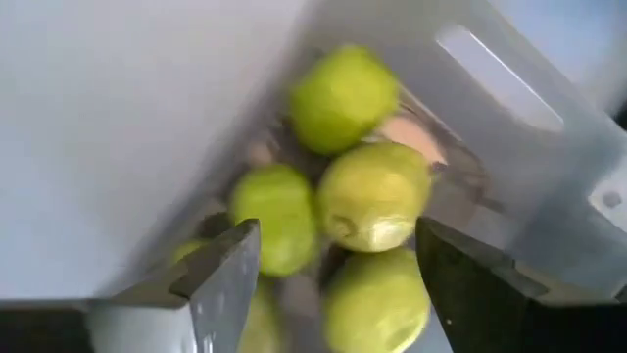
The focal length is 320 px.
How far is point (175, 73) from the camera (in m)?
0.180
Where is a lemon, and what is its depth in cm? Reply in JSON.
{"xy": [345, 96], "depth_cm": 13.7}
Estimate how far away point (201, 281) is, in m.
0.062
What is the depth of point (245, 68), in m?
0.180
